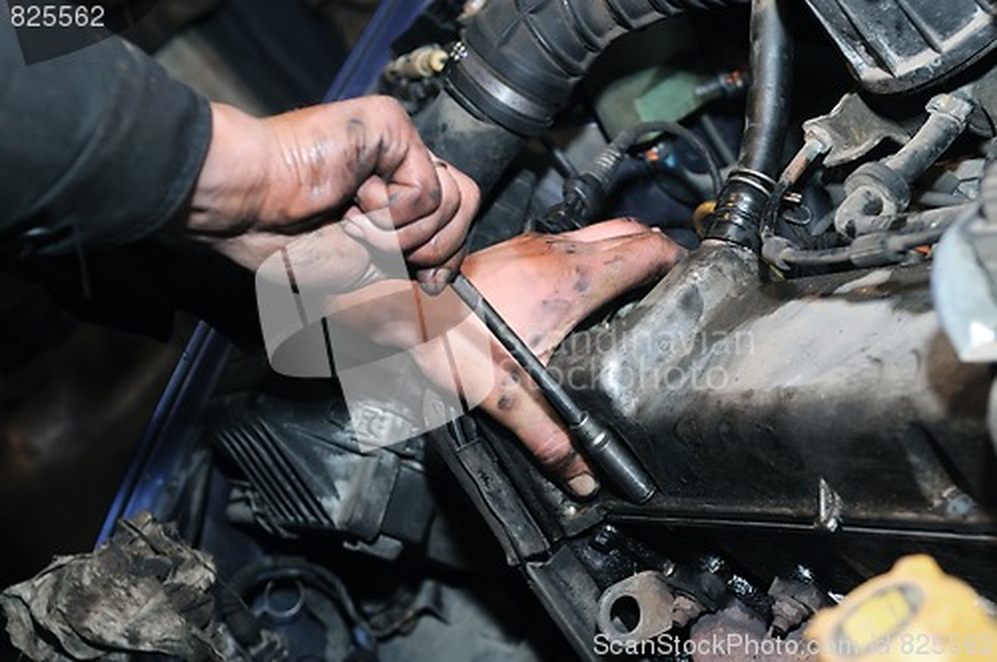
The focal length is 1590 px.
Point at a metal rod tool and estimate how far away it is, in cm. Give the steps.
Position in the image: (565, 403)
Opposite edges: (455, 278), (647, 499)
Apparent size = sqrt((647 - 455)^2 + (499 - 278)^2) = 293 px
True size ≈ 17.0 cm
Distance from the camera = focal length * true size / apparent size = 1590 * 17.0 / 293 = 92.3 cm
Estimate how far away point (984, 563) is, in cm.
80.2
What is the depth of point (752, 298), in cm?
92.2
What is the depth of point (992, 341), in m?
0.695
